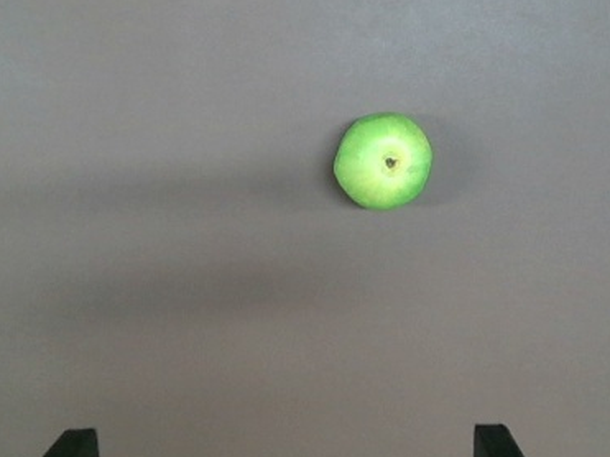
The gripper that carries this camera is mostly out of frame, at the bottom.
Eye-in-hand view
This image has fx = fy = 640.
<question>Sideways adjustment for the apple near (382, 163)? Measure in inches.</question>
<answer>right 2.2 in</answer>
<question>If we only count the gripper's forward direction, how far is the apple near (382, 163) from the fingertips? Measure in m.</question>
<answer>~0.342 m</answer>
